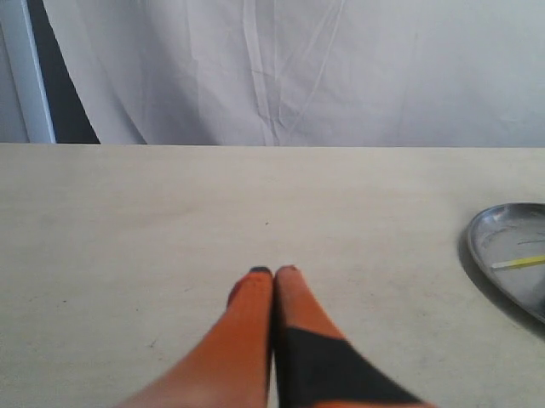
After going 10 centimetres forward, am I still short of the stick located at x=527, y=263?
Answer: Yes.
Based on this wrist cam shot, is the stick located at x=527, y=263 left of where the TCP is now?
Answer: No.
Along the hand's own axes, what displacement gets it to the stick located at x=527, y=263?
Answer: Right 26.9 centimetres, down 16.3 centimetres, forward 29.1 centimetres.
